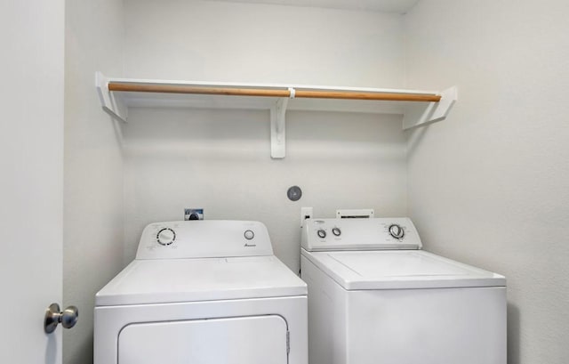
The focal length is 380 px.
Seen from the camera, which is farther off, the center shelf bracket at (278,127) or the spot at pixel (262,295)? center shelf bracket at (278,127)
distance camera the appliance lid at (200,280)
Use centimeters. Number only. 134
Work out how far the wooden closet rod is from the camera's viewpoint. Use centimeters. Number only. 174
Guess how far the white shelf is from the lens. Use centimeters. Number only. 198
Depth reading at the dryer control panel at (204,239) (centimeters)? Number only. 179
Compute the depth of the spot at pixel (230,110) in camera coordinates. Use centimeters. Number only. 203
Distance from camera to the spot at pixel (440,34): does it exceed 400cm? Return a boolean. false
